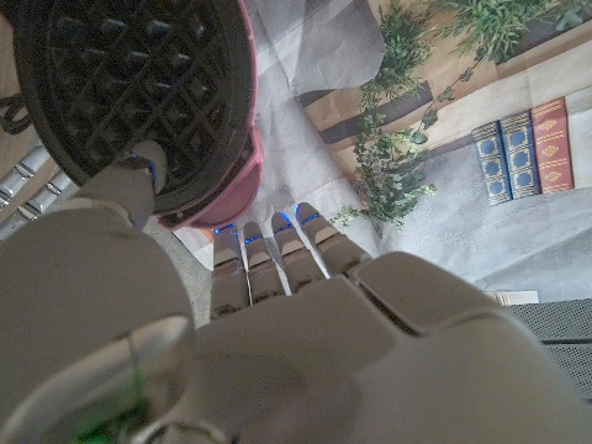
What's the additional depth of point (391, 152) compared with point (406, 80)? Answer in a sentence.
Point (391, 152) sits 70 millimetres further back.
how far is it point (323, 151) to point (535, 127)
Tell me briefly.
roughly 307 millimetres
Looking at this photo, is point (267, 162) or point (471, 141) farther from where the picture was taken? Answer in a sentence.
The farther one is point (267, 162).
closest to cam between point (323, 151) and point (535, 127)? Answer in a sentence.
Point (535, 127) is nearer the lens.
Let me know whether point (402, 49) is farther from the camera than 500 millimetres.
No.
